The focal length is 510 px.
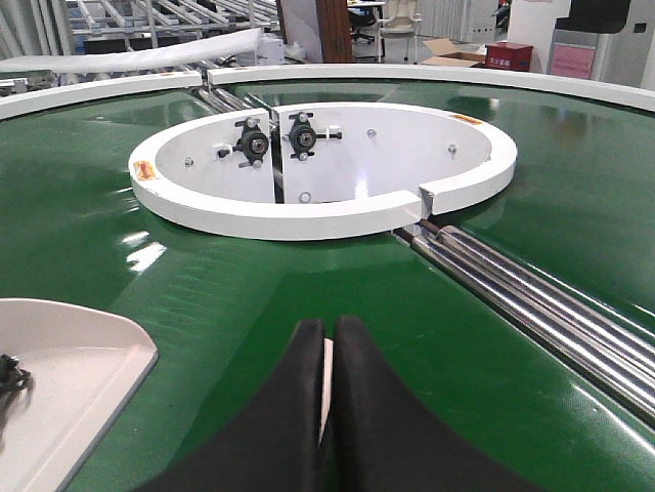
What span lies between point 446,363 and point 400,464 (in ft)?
1.270

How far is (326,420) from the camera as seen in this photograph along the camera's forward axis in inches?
4.50

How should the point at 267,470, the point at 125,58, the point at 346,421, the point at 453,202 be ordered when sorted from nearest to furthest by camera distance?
the point at 267,470, the point at 346,421, the point at 453,202, the point at 125,58

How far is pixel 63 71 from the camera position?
1.866 m

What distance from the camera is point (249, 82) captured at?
158.1cm

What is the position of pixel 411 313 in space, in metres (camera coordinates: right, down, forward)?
(0.083, 0.082, 0.493)

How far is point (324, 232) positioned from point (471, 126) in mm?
476

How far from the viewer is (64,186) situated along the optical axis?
31.95 inches

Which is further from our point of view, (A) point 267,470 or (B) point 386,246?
(B) point 386,246

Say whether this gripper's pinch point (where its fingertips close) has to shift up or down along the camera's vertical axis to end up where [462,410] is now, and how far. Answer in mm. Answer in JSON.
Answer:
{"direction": "down", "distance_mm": 107}

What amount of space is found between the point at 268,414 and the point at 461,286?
484mm

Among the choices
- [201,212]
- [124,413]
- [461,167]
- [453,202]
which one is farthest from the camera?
[461,167]

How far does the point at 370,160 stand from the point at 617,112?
597mm

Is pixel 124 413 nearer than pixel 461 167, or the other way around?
pixel 124 413

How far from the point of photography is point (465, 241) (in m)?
0.630

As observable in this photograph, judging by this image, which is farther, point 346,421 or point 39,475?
point 39,475

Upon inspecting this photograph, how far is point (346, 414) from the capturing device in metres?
0.093

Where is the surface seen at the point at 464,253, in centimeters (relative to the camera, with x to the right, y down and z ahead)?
(16.3, 2.9, 60.4)

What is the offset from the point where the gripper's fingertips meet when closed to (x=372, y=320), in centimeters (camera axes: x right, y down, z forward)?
(4.3, 5.7, 36.4)

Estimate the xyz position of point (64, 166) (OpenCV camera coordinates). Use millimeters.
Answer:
(-462, -111, 896)

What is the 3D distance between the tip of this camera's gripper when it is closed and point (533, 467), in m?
0.289

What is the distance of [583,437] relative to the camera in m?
0.360

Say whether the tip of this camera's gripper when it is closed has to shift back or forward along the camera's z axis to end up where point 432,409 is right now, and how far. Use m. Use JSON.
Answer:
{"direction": "forward", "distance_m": 0.265}

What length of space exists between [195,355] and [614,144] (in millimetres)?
902

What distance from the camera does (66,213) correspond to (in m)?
0.716

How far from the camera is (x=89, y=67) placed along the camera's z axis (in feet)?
6.200

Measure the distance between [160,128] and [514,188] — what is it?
0.746 m
